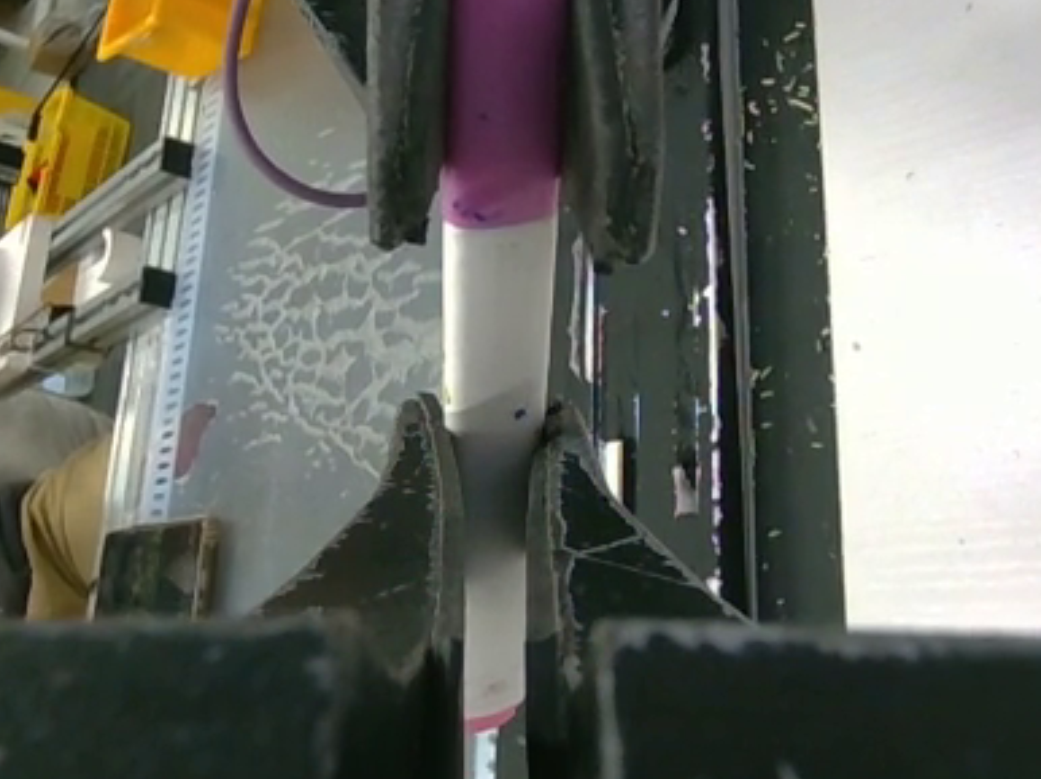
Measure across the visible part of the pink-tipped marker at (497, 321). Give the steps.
Real size ≈ 1.1 cm
Edge pixels: (445, 319), (547, 324)
Size in the image = √((547 - 445)² + (324 - 319)²) = 102 px
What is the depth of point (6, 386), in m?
1.029
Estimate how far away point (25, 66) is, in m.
4.222
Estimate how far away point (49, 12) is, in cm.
421.5
